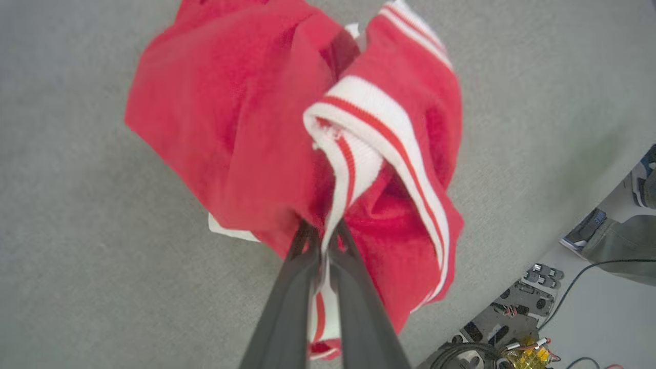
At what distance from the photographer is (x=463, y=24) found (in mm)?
229

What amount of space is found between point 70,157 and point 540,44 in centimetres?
44.0

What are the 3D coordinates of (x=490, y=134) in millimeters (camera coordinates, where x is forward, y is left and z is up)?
(242, -159, 42)

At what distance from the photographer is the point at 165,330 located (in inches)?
7.79

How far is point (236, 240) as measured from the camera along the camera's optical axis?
202mm

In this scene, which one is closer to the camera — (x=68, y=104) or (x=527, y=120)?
(x=68, y=104)

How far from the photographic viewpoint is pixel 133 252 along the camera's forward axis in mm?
190

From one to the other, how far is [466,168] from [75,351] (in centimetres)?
37.5

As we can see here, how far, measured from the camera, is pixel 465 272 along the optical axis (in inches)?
10.34

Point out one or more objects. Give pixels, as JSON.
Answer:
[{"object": "garment", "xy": [246, 128]}]

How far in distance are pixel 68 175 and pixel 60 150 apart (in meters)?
0.020

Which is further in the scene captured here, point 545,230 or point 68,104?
point 545,230

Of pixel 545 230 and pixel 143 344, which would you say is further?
pixel 545 230

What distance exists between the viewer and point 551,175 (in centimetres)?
27.1

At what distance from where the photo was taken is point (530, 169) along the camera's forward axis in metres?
0.262

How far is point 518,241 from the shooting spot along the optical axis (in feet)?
0.903

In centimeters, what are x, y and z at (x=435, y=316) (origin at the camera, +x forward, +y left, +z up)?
(26.2, -11.4, -14.8)

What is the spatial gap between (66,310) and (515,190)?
424mm
